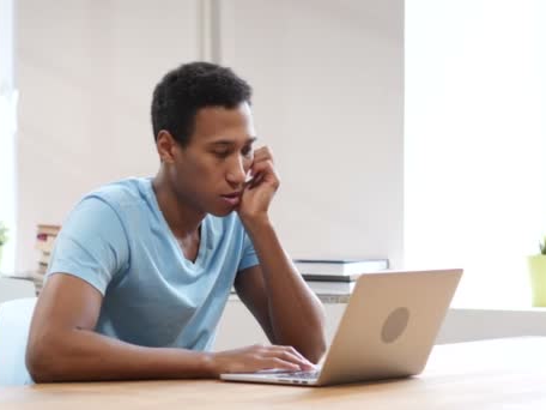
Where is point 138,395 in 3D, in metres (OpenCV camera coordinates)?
(-0.20, 0.28, 2.98)

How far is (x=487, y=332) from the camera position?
526cm

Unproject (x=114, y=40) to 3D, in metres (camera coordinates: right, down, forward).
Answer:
(-0.49, -0.51, 6.34)

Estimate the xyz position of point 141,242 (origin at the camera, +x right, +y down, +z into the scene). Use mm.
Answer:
(-244, 70, 3792)

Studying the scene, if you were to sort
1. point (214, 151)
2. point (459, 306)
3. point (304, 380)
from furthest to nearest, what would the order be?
point (459, 306) > point (214, 151) > point (304, 380)

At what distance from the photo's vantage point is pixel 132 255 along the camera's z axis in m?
3.77

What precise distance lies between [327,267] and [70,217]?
179 centimetres

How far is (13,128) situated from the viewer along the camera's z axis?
7440 millimetres

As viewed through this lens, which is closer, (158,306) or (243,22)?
(158,306)

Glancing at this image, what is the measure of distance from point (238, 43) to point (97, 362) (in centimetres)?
271

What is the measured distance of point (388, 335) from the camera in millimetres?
3225

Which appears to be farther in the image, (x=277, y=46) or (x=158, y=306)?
(x=277, y=46)

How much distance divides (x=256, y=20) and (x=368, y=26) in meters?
0.42

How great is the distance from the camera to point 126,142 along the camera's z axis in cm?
631

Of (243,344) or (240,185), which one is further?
(243,344)

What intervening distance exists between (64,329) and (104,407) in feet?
2.24

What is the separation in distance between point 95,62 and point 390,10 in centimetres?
125

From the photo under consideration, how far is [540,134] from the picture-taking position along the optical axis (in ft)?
19.6

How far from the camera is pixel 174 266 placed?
12.7 ft

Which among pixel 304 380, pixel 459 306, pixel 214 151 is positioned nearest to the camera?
pixel 304 380

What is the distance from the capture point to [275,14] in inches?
229

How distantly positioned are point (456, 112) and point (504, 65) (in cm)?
25

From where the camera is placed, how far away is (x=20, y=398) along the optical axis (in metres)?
2.92
